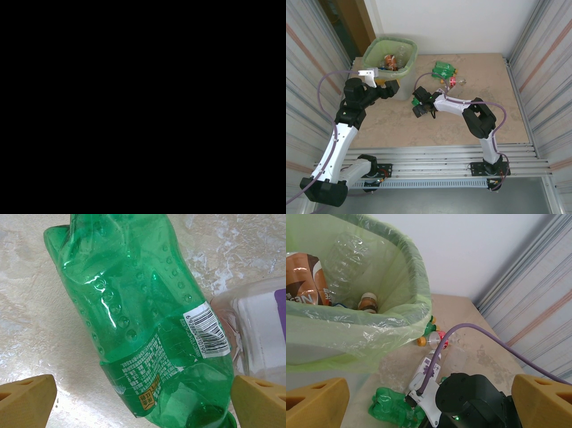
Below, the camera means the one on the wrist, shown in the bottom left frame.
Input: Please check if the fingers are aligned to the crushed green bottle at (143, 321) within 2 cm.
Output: no
